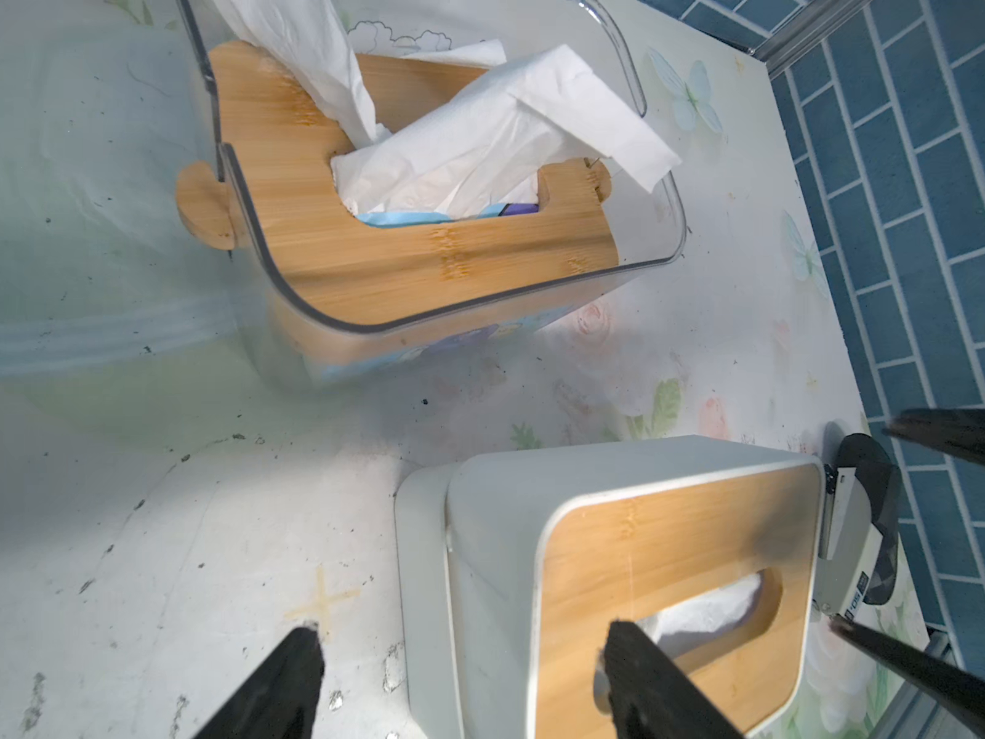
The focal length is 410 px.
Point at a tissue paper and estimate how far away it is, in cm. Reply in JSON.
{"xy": [536, 114], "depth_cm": 12.8}
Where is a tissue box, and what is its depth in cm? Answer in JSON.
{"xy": [356, 298], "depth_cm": 14.2}
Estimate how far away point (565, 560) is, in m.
0.13
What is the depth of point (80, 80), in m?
0.18
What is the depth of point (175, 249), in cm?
18.8
